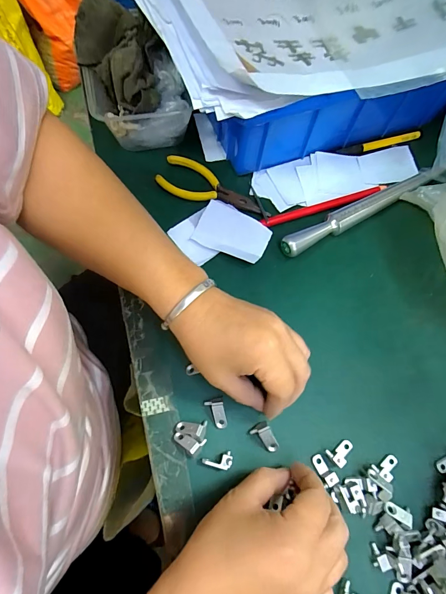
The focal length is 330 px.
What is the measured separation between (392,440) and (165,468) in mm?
195

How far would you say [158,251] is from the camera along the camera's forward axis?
0.25 meters

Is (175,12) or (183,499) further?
(175,12)

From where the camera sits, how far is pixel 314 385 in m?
0.30

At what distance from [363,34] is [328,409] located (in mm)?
360

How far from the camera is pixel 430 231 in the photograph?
36.4 cm

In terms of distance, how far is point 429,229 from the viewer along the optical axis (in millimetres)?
366

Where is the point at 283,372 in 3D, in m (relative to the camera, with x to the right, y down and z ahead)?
(0.042, 0.053, 0.228)

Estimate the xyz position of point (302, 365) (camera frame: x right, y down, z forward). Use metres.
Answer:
(0.060, 0.052, 0.247)

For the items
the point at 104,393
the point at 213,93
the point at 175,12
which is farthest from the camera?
the point at 104,393

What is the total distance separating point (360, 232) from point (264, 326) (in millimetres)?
196

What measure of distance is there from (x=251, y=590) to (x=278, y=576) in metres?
0.02

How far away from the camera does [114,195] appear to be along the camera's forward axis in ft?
0.83

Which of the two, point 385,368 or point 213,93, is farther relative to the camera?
point 385,368

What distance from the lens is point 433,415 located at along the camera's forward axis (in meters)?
0.29

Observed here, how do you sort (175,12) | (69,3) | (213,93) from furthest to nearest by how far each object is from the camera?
(69,3) → (175,12) → (213,93)

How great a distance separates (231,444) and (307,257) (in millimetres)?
195

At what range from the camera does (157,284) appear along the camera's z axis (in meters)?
0.24

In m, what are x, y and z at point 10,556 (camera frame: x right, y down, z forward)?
(-0.102, 0.125, 0.157)

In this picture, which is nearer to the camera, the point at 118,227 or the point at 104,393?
the point at 118,227

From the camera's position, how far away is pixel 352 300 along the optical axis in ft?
1.07

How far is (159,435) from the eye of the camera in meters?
0.27

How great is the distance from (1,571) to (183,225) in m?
0.29
